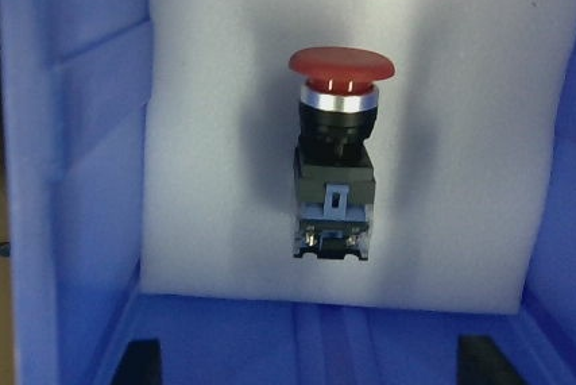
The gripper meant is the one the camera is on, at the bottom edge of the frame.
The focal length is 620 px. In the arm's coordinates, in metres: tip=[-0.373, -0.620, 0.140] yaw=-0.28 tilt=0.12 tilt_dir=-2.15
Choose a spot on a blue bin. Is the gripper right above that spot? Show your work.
Blue bin: pixel (267, 380)
Going straight down, the gripper lands at: (299, 242)
Gap right in the image ~ -0.013 m
Gap up in the image ~ -0.054 m
Image right, in the arm's axes = (cos(yaw), sin(yaw)) = (cos(-0.28), sin(-0.28)) = (0.961, -0.276)
Image up, in the arm's axes = (-sin(yaw), cos(yaw)) = (0.276, 0.961)
Move = gap right * image right + gap up * image up = -0.013 * (0.961, -0.276) + (-0.054) * (0.276, 0.961) = (-0.027, -0.048) m
Target = tip + move = (-0.373, -0.620) + (-0.027, -0.048) = (-0.400, -0.668) m
Distance to move = sqrt((-0.027)**2 + (-0.048)**2) = 0.055 m
Lined up (within 0.02 m)? 0.055 >= 0.02, so no
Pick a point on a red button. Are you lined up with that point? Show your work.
Red button: pixel (336, 69)
Going straight down, the gripper lands at: (299, 242)
Gap right in the image ~ 0.014 m
Gap up in the image ~ 0.067 m
Image right, in the arm's axes = (cos(yaw), sin(yaw)) = (cos(-0.28), sin(-0.28)) = (0.961, -0.276)
Image up, in the arm's axes = (-sin(yaw), cos(yaw)) = (0.276, 0.961)
Move = gap right * image right + gap up * image up = 0.014 * (0.961, -0.276) + 0.067 * (0.276, 0.961) = (0.032, 0.061) m
Target = tip + move = (-0.373, -0.620) + (0.032, 0.061) = (-0.341, -0.559) m
Distance to move = sqrt(0.032**2 + 0.061**2) = 0.069 m
Lined up (within 0.02 m)? 0.069 >= 0.02, so no
